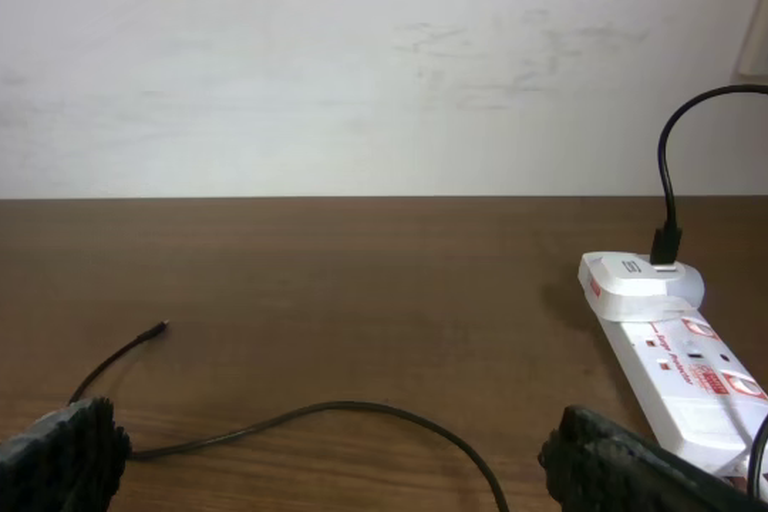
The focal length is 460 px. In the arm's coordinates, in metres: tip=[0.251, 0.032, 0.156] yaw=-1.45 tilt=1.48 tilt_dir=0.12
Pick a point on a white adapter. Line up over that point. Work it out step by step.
White adapter: pixel (704, 400)
Going straight down, the gripper lands: below the picture
Offset right in the picture ≈ 0.205 m
Offset up in the picture ≈ 0.127 m
Picture right, in the arm's axes = (cos(yaw), sin(yaw)) = (cos(-1.45), sin(-1.45)) = (0.121, -0.993)
Picture up, in the arm's axes = (-sin(yaw), cos(yaw)) = (0.993, 0.121)
Move = offset right × picture right + offset up × picture up = 0.205 × (0.121, -0.993) + 0.127 × (0.993, 0.121) = (0.151, -0.188) m
New position = tip + move = (0.251, 0.032) + (0.151, -0.188) = (0.402, -0.156) m
Distance to move = √(0.151² + (-0.188)²) = 0.241 m
Lined up already (within 0.02 m)? 0.241 ≥ 0.02, so no
